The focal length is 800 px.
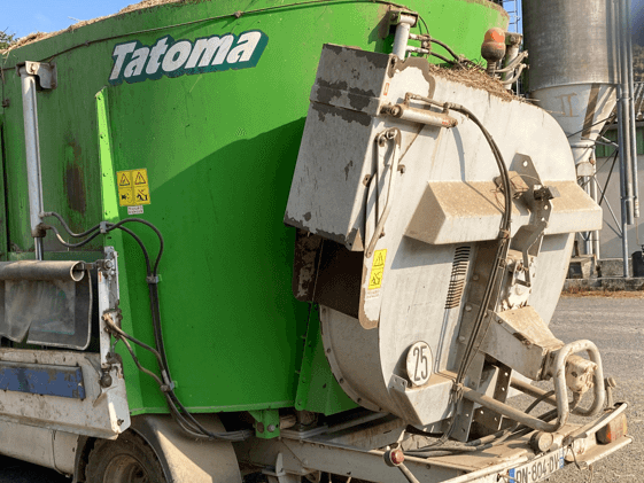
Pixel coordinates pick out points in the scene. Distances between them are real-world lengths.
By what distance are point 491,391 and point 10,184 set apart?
3162mm

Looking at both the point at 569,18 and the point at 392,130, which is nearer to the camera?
the point at 392,130

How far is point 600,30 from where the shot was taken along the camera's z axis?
143 centimetres

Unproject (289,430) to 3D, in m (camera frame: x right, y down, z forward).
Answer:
(-0.17, 1.01, 4.23)

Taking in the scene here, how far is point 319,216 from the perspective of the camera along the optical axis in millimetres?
3638

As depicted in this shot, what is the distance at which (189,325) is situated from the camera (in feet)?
13.5

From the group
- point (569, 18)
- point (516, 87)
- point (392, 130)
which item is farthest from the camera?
point (569, 18)

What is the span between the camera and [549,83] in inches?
627

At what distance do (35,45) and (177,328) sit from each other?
6.32ft

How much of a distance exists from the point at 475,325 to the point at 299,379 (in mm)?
964

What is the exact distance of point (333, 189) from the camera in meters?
3.59

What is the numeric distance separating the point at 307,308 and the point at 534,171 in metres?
1.41

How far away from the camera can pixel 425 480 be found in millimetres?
3915

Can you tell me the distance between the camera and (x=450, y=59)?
4.41m

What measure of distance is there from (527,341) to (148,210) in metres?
2.04

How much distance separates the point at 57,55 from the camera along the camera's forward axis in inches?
175

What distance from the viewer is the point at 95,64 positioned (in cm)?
425

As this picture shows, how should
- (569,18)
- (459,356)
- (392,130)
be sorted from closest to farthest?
(392,130) → (459,356) → (569,18)

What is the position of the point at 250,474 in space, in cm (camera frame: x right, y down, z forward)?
(-43, 141, 479)

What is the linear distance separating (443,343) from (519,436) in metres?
0.70

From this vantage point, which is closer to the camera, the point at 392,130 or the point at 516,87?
the point at 392,130

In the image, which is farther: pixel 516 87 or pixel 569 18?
pixel 569 18

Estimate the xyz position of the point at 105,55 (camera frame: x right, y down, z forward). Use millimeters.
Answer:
(-1170, -1004, 4209)
